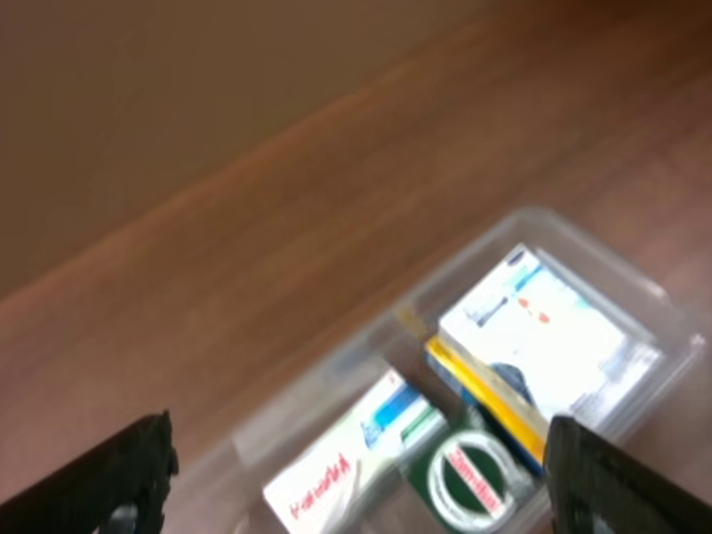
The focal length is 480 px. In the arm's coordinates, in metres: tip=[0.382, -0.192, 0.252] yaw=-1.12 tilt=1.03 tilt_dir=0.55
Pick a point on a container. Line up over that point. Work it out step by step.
Container: pixel (223, 482)
Going straight down, the gripper lands at: (421, 532)
Offset right in the image: about -0.141 m
Offset up in the image: about 0.032 m
Image right, in the arm's axes = (cos(yaw), sin(yaw)) = (cos(-1.12), sin(-1.12)) = (0.436, -0.900)
Image up, in the arm's axes = (-sin(yaw), cos(yaw)) = (0.900, 0.436)
Move = offset right * image right + offset up * image up = -0.141 * (0.436, -0.900) + 0.032 * (0.900, 0.436) = (-0.033, 0.141) m
New position = tip + move = (0.382, -0.192) + (-0.033, 0.141) = (0.349, -0.051) m
Distance to move = sqrt((-0.033)^2 + 0.141^2) = 0.145 m
Already lined up (within 0.02 m)? 0.145 >= 0.02, so no
